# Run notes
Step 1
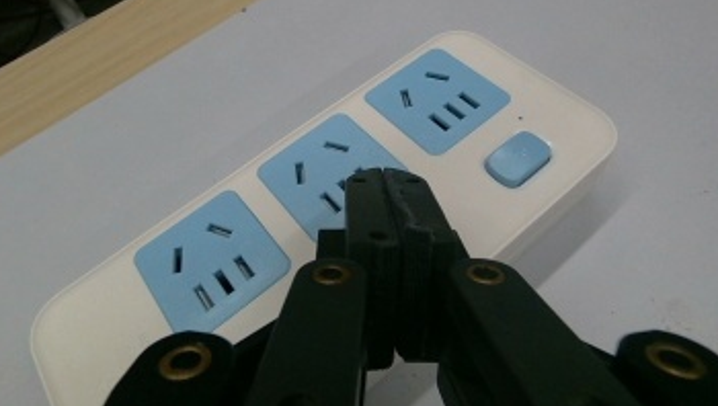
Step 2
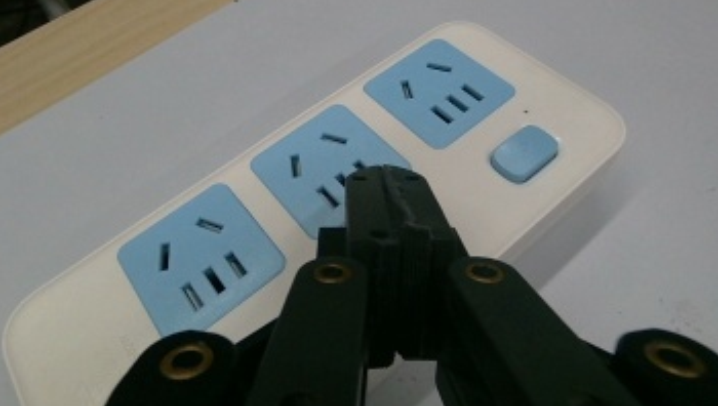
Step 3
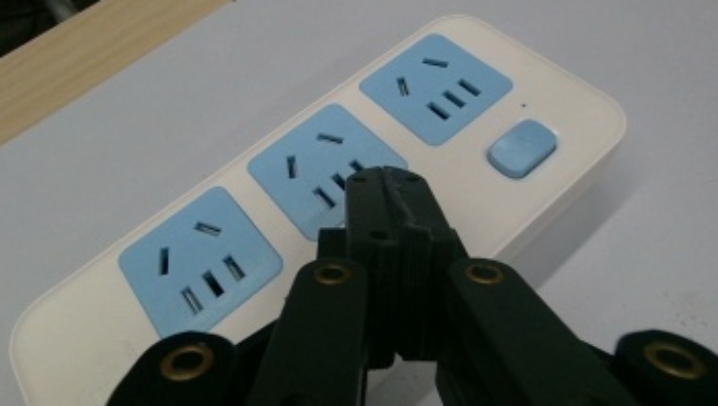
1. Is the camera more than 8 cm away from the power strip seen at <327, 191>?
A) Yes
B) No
A)
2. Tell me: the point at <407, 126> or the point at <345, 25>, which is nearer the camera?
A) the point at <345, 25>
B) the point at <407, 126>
B)
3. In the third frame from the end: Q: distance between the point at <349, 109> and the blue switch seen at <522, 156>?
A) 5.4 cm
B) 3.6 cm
A)
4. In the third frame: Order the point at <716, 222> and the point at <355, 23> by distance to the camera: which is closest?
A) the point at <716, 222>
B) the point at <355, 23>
A)
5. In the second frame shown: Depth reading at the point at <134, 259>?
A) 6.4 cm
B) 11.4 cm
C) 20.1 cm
B)
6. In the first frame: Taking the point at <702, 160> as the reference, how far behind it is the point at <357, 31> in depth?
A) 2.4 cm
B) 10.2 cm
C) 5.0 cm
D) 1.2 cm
C)
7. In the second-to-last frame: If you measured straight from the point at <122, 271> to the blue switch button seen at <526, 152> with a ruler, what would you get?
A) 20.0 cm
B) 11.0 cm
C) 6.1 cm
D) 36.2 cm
B)
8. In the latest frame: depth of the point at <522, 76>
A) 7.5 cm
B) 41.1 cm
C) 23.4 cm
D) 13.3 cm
D)
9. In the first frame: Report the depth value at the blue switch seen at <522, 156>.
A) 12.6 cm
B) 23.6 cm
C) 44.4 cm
A)
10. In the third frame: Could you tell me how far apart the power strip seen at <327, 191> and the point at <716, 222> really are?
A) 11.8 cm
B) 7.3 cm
A)
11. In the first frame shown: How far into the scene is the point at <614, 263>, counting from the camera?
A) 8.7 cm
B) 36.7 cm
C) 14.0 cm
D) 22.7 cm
C)
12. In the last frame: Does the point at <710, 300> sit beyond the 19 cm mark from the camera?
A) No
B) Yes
A)
